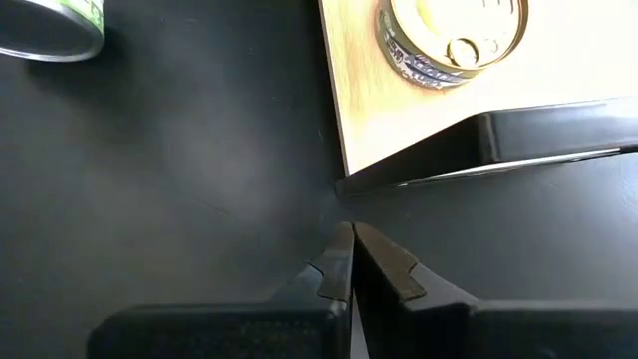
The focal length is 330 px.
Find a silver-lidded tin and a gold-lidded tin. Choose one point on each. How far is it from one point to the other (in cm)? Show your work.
Silver-lidded tin: at (52, 29), depth ≈ 18.9 cm
Gold-lidded tin: at (446, 38), depth ≈ 18.6 cm
Gap across the image ≈ 23.0 cm
Depth gap = 18.9 - 18.6 = 0.3 cm
Total distance = √(gap across the image² + depth gap²) = √(23.0² + 0.3²) = 23.0 cm
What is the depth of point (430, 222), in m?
0.252
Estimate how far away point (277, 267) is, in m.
0.233
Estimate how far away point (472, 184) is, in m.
0.260
